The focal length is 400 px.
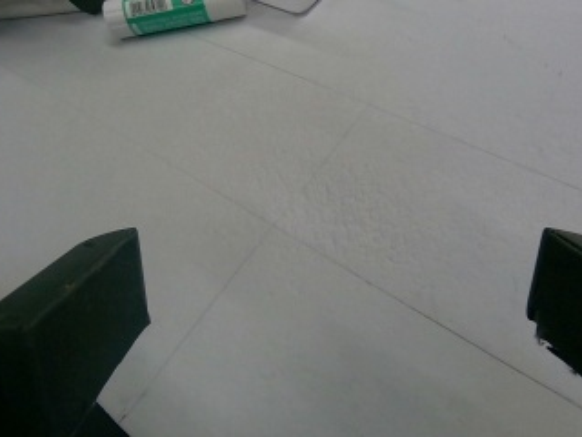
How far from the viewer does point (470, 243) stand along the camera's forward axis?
18.1 cm

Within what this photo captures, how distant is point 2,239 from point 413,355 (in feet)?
0.736

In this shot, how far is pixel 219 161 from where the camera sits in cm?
22.6

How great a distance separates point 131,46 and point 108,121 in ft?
0.231

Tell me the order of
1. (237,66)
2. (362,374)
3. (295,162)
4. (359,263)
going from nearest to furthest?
(362,374)
(359,263)
(295,162)
(237,66)

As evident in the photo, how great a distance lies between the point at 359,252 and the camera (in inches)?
7.37

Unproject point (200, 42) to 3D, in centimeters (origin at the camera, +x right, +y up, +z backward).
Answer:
(-6.3, 12.3, -27.8)

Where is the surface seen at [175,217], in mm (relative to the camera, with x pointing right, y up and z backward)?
(-61, 0, -212)

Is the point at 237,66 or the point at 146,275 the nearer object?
the point at 146,275

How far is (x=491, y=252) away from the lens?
178mm

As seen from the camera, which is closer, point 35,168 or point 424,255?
point 424,255

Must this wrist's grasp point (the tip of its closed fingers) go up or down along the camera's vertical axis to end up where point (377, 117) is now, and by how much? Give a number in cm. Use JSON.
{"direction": "up", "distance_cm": 6.4}

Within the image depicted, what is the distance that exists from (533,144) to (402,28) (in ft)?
0.376

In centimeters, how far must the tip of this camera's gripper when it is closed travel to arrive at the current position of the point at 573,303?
5.8

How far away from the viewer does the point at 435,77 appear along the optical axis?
0.760 ft

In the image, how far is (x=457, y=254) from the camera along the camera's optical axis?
179mm

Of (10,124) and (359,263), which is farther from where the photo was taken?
(10,124)

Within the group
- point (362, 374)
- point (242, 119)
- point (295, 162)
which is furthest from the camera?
point (242, 119)

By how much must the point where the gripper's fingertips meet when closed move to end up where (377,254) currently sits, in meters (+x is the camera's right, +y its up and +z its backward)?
(0.029, -0.010, -0.073)

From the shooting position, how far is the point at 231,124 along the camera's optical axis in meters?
0.237

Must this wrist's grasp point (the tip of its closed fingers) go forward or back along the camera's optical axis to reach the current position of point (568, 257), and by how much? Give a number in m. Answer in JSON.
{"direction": "back", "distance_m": 0.033}

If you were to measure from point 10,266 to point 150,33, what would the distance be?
0.607 feet

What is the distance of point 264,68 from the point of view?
0.256 m

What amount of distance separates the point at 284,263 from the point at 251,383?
0.055 m

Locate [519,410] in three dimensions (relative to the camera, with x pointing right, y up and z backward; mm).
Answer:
(86, -73, -147)

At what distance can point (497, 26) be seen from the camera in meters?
0.244

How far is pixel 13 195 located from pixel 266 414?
196mm
